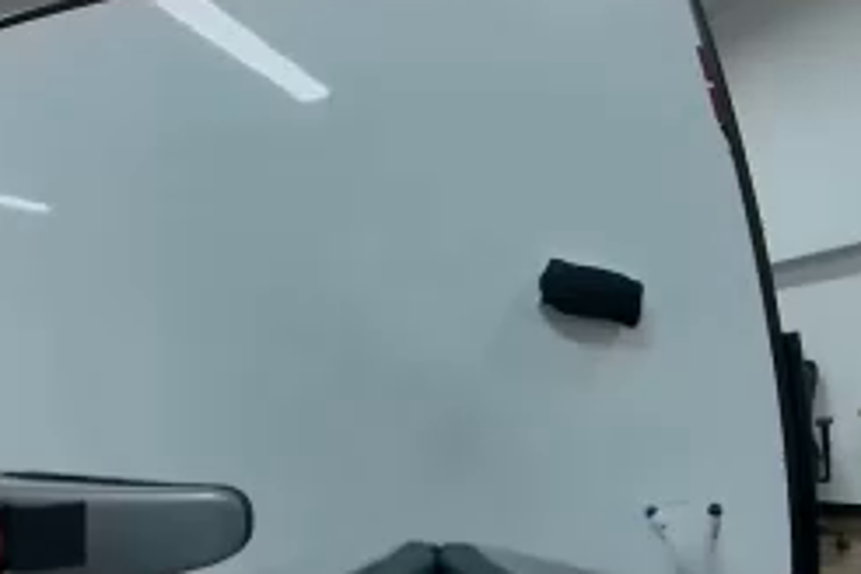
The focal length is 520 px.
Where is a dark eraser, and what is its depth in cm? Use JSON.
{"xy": [589, 299], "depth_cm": 56.9}
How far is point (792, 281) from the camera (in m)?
2.67
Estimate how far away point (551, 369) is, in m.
0.59
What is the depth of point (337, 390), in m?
0.57
